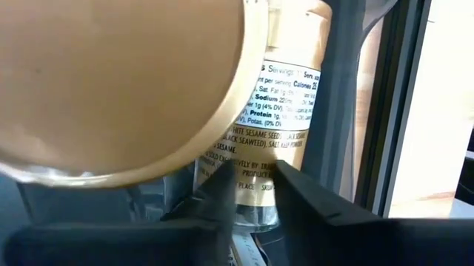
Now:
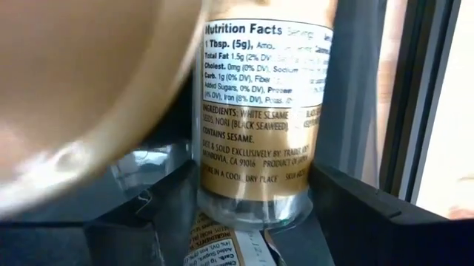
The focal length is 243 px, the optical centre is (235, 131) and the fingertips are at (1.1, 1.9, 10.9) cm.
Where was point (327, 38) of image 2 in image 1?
[315, 77]
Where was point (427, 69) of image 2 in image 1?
[396, 98]
